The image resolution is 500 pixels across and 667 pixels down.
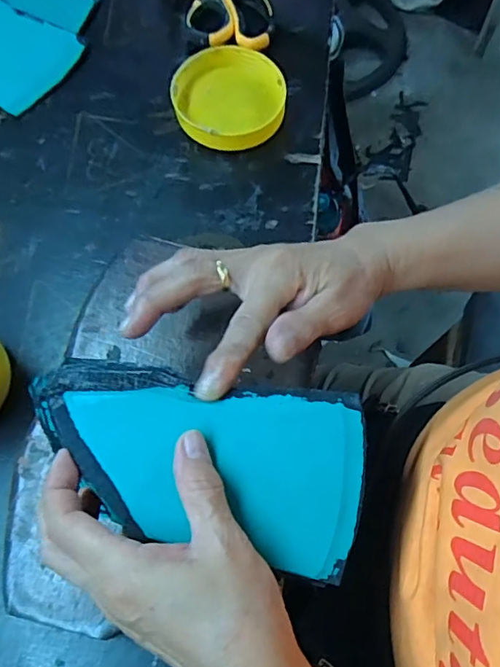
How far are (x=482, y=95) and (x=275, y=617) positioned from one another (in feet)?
5.10

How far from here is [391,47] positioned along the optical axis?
1.54 meters

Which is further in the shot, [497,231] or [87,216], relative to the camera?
[87,216]

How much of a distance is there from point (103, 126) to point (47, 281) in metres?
0.15

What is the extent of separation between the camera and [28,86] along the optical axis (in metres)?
0.52

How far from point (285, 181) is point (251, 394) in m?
0.24

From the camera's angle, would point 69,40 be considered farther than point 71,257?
Yes

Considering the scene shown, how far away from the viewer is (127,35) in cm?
54.2

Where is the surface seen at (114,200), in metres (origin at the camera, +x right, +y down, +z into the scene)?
(-0.107, -0.102, 0.458)

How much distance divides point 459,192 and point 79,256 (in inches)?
48.98

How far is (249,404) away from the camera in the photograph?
0.27 m

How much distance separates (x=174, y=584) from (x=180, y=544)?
0.081ft

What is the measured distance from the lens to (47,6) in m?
0.55

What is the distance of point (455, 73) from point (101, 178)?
1339 millimetres

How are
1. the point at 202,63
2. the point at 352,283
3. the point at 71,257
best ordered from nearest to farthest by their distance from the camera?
the point at 352,283 < the point at 71,257 < the point at 202,63

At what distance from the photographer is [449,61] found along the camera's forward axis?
1500 millimetres

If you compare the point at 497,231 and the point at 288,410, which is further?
the point at 497,231

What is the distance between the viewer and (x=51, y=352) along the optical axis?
39.9cm

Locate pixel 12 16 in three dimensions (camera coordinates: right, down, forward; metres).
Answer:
(-0.206, -0.273, 0.542)

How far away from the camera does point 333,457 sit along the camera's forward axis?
25.8cm

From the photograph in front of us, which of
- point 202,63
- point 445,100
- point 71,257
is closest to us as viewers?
point 71,257

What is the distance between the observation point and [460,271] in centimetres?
34.3

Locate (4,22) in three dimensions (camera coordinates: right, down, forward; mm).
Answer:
(-213, -267, 542)
